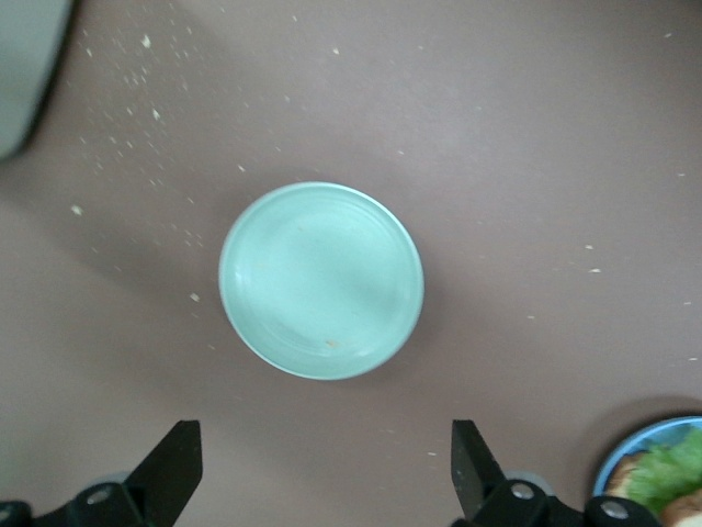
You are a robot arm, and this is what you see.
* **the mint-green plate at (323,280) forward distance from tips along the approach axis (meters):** 0.277
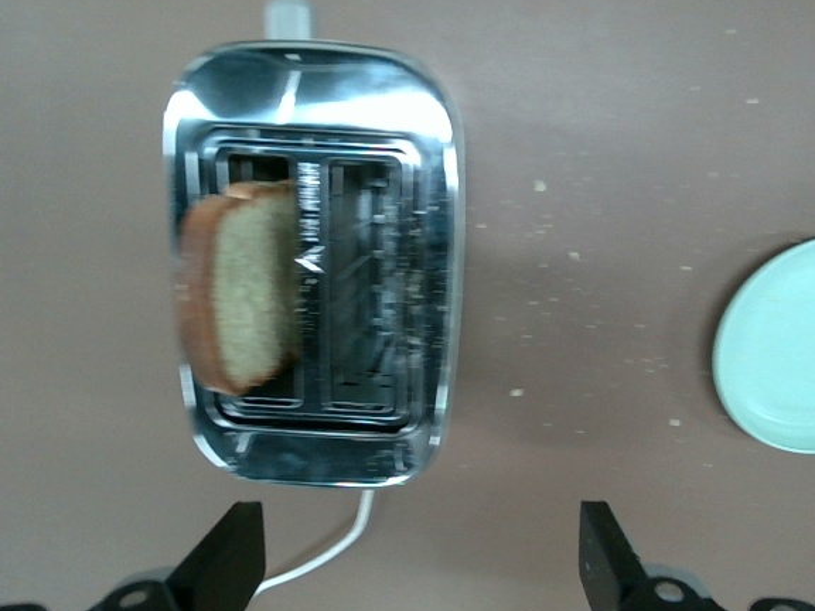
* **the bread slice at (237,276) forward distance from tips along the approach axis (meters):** 0.107
